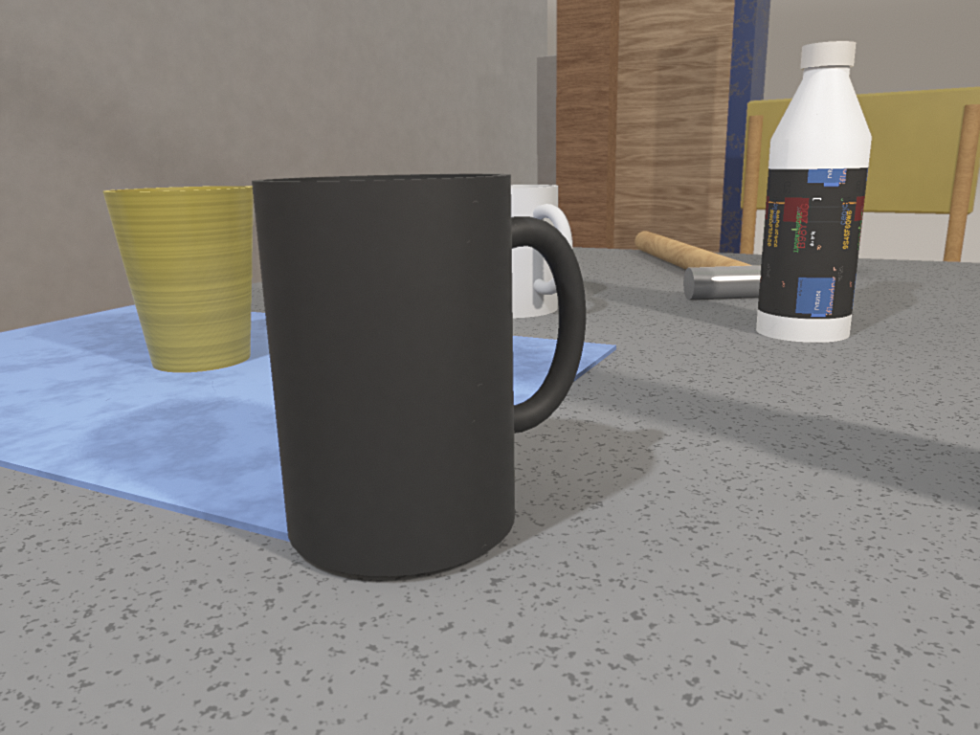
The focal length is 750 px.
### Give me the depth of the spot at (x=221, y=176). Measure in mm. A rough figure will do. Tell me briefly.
3414mm or so.

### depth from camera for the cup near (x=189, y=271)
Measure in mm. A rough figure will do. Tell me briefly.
Close to 406mm.

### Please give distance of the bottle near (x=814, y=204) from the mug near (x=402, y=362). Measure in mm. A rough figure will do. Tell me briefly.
About 354mm.

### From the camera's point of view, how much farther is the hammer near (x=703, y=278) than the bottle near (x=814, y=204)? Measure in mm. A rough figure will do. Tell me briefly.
Roughly 155mm.

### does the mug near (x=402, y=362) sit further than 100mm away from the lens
yes

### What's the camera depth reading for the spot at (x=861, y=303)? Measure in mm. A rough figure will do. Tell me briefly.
Estimated at 594mm.

